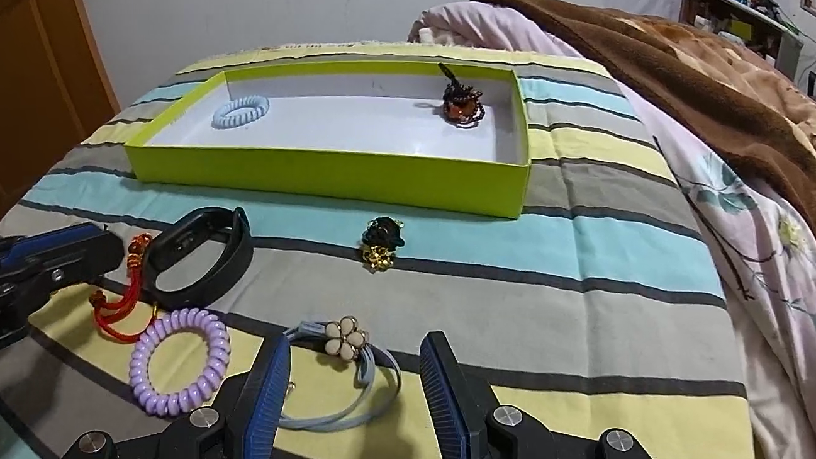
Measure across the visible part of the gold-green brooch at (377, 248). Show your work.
Actual span ≈ 2.7 cm
Edge pixels: (367, 267), (394, 220)
Span in pixels = √((394 - 367)² + (267 - 220)²) = 54 px
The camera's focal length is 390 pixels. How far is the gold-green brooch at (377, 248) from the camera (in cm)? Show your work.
Distance = focal length × actual span / span in pixels = 390 × 2.7 / 54 = 19.5 cm
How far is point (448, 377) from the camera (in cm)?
9.2
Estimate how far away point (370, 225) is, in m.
0.192
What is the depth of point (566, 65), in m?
0.354
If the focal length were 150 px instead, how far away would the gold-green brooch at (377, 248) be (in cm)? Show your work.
Distance = focal length × actual span / span in pixels = 150 × 2.7 / 54 = 7.5 cm
